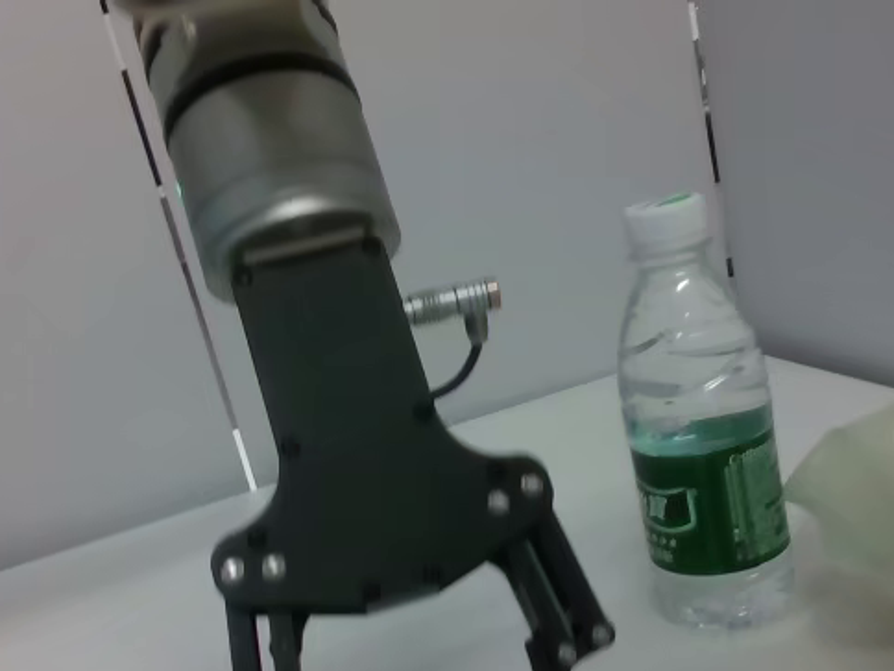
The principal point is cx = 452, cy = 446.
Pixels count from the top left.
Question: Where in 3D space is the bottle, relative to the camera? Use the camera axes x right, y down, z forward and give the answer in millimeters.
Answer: (95, -20, 437)

